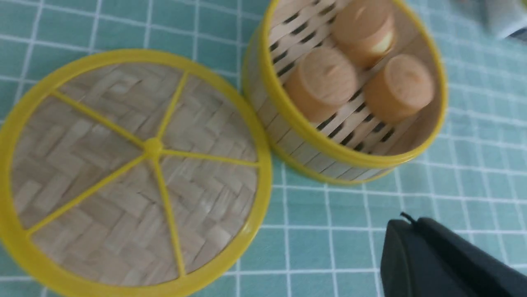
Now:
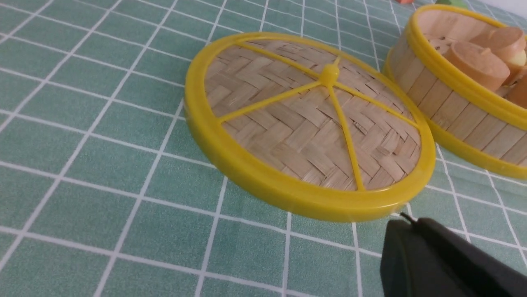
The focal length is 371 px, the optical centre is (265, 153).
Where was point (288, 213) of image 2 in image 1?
out of view
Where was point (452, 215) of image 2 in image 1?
[279, 255]
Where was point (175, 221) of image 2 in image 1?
out of view
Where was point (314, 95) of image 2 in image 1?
[137, 174]
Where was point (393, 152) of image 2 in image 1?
[221, 219]
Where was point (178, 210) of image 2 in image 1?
out of view
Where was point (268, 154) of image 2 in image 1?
[84, 265]
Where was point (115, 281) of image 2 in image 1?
out of view
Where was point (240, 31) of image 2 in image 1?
[61, 47]
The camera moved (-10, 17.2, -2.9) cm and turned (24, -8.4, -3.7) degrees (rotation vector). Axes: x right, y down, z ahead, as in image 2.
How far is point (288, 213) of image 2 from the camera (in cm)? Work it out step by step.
Match in image 1: out of view, so can't triangulate
Depth ≈ 24.7 cm
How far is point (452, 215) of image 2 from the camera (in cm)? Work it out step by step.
Match in image 1: (279, 255)
Lens distortion: small
Without the rotation = (279, 255) rotated by (-24, 8.4, 3.7) degrees = (331, 465)
Parallax in y = 465 − 215 = 250 px
Pixels from centre = 465 − 153 = 312 px
Depth = (focal length × move down − pixels from centre × move ahead) ÷ parallax = (371 × 17.2 − 312 × (-2.9)) ÷ 250 = (6381.2 − (-904.8)) ÷ 250 = 7286 ÷ 250 = 29.1 cm
